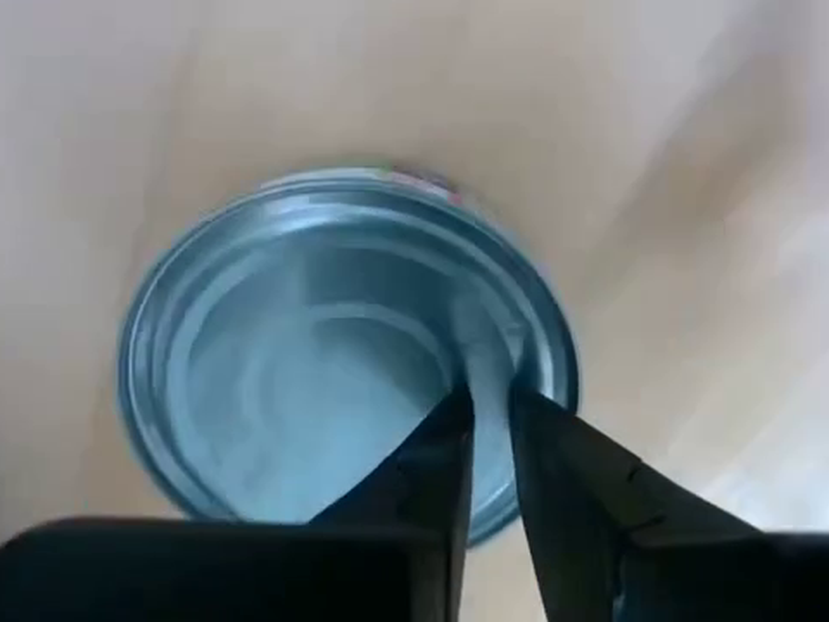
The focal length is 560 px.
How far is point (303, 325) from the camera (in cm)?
11.9
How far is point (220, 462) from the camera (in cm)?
13.2
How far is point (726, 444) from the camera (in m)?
0.144
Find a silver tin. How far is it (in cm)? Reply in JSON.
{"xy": [341, 296], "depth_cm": 11.7}
